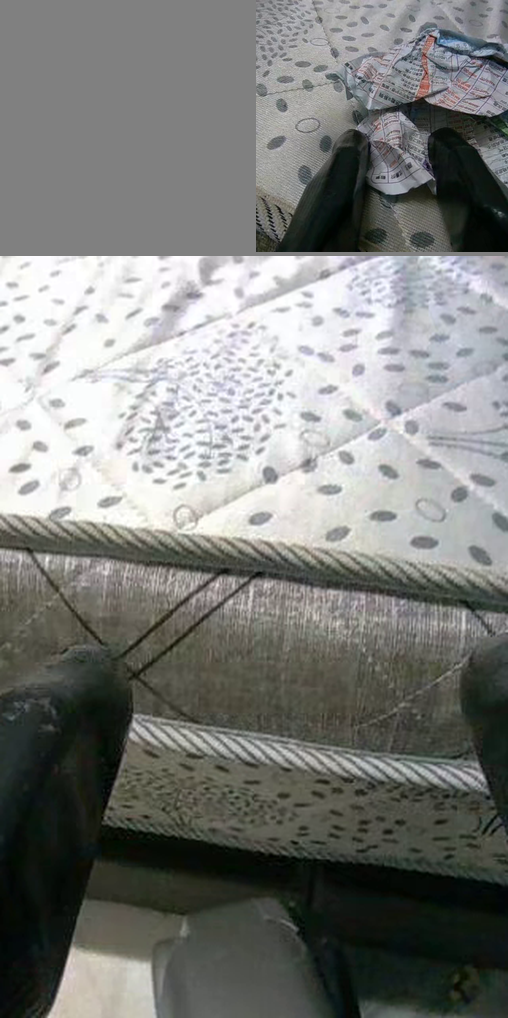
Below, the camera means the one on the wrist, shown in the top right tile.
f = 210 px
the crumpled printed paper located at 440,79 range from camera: 0.106 m
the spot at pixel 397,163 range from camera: 0.088 m
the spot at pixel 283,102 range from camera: 0.106 m
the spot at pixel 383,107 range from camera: 0.102 m
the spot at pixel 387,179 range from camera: 0.089 m
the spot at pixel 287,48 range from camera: 0.129 m
